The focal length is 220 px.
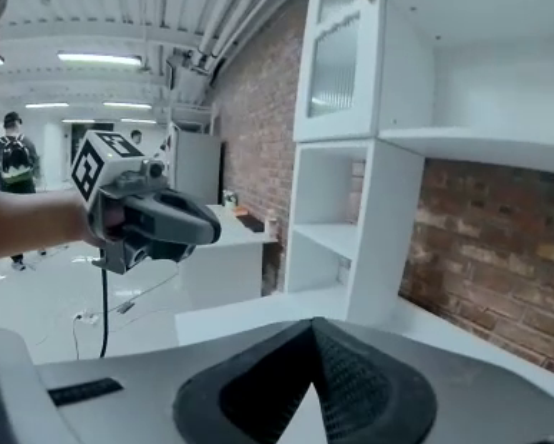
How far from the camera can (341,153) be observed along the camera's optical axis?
61.2 centimetres

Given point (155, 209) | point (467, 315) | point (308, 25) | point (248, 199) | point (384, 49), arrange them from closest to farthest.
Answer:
point (155, 209), point (384, 49), point (467, 315), point (308, 25), point (248, 199)

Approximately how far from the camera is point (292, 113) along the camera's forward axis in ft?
4.25

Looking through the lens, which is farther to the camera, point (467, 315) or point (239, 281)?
point (239, 281)

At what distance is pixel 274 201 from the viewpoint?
60.07 inches

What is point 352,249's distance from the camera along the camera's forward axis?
1.567ft

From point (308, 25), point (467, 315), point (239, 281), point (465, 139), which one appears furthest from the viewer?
point (239, 281)

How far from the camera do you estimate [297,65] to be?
124.0 cm

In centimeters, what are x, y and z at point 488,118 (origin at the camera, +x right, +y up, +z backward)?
(49.4, 24.9, -33.5)

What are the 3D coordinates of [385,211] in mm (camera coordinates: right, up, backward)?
(251, 24, -460)

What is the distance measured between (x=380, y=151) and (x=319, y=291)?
53.5 centimetres

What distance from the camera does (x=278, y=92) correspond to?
1.46m

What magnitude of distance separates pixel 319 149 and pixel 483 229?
20.41 inches

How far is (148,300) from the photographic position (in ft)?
6.03

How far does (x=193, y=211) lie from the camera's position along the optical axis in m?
0.27

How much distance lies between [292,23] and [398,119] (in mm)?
1551

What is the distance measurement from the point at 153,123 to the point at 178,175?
2889 mm

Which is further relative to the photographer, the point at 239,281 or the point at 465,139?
the point at 239,281

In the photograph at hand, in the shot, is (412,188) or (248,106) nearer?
(412,188)

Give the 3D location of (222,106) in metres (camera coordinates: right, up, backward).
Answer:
(-0.824, 1.654, -2.919)

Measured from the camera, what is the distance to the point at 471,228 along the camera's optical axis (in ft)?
1.51

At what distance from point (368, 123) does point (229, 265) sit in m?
1.15

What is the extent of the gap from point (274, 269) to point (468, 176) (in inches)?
50.97
